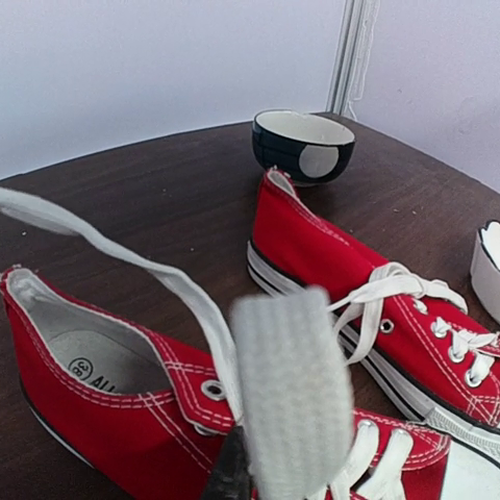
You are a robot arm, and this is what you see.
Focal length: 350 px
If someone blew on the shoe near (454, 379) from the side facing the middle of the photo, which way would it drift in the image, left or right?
right

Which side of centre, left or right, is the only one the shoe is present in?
right

